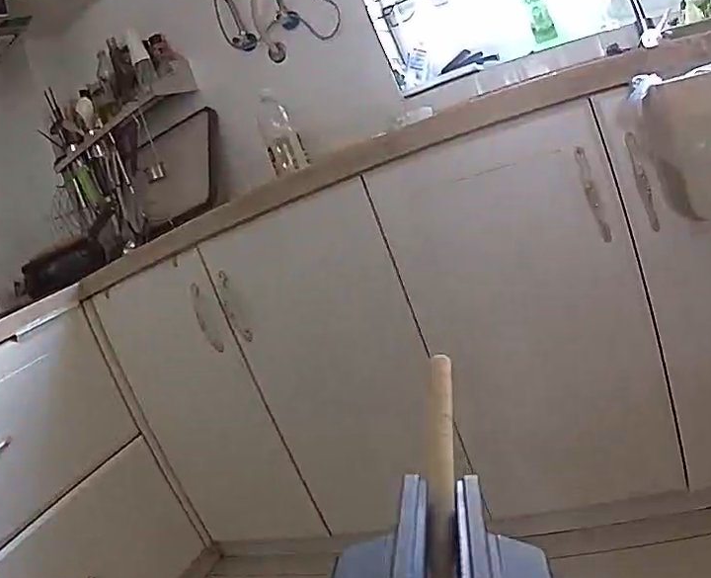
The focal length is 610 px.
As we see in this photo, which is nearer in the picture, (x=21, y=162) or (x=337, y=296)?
(x=337, y=296)

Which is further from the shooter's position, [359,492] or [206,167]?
[206,167]

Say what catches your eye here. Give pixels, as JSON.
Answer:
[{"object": "single chopstick", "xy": [439, 437]}]

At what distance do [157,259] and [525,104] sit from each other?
0.765 meters

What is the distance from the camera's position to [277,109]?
151.1 cm

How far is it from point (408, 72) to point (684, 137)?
940mm

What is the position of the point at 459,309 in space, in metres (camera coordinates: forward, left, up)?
(0.965, -0.166, -0.033)

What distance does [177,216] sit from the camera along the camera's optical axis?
1.629 m

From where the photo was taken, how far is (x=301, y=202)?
40.29 inches

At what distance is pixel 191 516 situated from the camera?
55.27 inches

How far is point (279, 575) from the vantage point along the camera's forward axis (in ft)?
4.169

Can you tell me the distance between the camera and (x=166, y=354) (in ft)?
4.141

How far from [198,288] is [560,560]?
2.797 ft

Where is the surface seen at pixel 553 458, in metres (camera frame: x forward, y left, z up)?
(0.979, -0.338, -0.291)

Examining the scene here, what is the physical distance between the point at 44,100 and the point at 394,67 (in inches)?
45.56

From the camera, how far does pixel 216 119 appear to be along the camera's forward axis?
5.420ft

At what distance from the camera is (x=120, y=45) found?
5.435 feet

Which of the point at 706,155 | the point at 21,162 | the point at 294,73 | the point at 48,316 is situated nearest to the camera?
the point at 706,155
